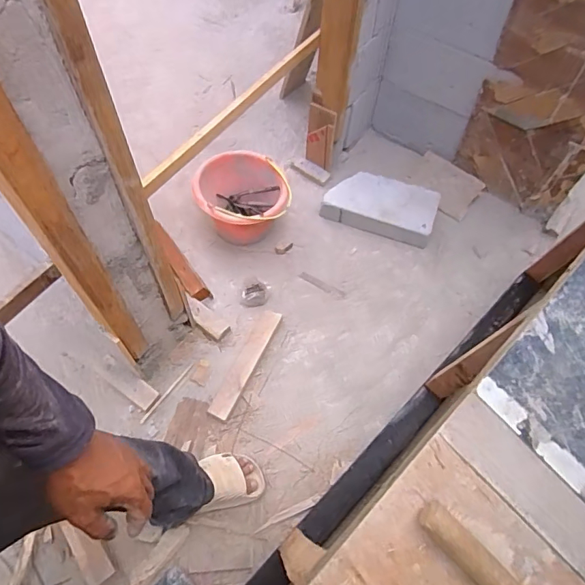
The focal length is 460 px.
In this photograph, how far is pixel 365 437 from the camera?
4.001 ft

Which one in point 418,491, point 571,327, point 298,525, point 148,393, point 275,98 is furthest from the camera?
point 275,98

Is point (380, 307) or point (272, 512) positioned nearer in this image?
point (272, 512)

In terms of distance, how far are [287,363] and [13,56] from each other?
38.93 inches

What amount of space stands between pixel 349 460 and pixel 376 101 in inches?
48.84

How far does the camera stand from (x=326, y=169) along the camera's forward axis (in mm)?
1623

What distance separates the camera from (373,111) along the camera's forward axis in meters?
1.706

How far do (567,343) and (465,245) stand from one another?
882 mm

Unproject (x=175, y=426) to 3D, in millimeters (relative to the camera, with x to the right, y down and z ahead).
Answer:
(-313, 358, 1230)

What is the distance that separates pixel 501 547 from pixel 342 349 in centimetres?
81.4

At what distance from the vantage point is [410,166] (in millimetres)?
1693

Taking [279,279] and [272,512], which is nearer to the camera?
[272,512]

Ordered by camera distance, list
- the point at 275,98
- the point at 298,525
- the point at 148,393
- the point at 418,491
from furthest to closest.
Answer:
the point at 275,98 → the point at 148,393 → the point at 298,525 → the point at 418,491

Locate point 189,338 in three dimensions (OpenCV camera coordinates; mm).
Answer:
(-304, 135, 1353)

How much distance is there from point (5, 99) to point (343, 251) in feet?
3.634

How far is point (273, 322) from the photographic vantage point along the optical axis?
1347 millimetres

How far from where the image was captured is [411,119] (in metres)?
1.637

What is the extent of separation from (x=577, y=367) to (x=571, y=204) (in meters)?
1.246

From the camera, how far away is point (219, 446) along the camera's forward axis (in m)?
1.203

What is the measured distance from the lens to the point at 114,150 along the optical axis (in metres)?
0.725

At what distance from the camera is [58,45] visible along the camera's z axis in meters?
0.565

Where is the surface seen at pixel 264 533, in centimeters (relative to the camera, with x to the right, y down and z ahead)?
(-6.8, 57.6, 109.9)

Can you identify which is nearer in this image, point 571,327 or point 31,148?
point 31,148
